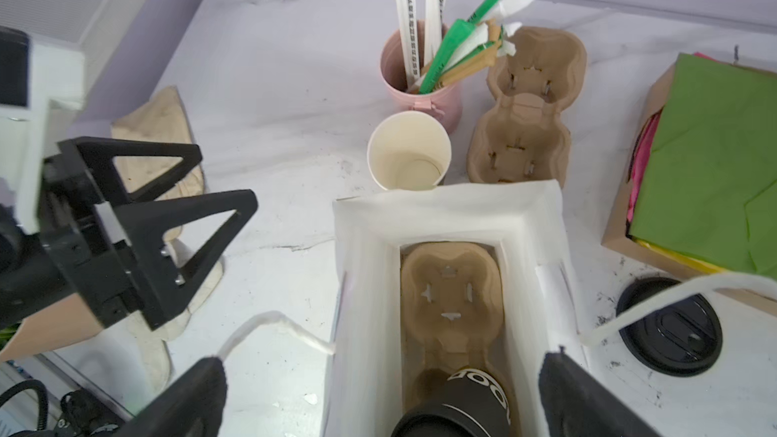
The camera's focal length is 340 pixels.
Which of the two gets the smaller horizontal pixel coordinate, the pink cup at (439,104) or the black lid at (675,340)?

the pink cup

Asked to hand over the right-hand one of the two as seen in the picture, which would you give, the pink cup at (439,104) or the black lid at (675,340)?

the black lid

